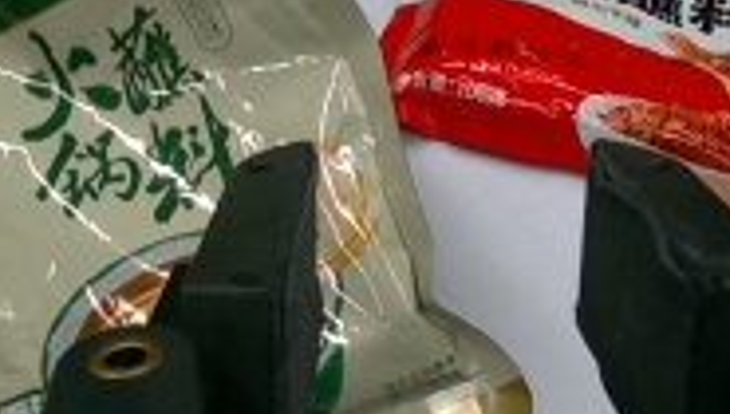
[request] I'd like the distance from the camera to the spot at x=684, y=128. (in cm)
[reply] Seen from the camera, the spot at x=684, y=128 lies at a depth of 26.1 centimetres.
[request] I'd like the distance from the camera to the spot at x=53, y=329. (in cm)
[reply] Seen from the camera, the spot at x=53, y=329 lies at a depth of 19.3 centimetres.
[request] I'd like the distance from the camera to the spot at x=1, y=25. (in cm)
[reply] Seen from the camera, the spot at x=1, y=25 lies at a depth of 19.4 centimetres.
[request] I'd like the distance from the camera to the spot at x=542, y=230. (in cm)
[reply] Seen from the camera, the spot at x=542, y=230 lies at a depth of 26.0 centimetres.
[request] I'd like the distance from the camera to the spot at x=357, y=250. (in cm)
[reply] Seen from the camera, the spot at x=357, y=250 lies at a depth of 18.6 centimetres.
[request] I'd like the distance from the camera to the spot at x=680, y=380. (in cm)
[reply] Seen from the camera, the spot at x=680, y=380 lies at a depth of 7.5 centimetres.
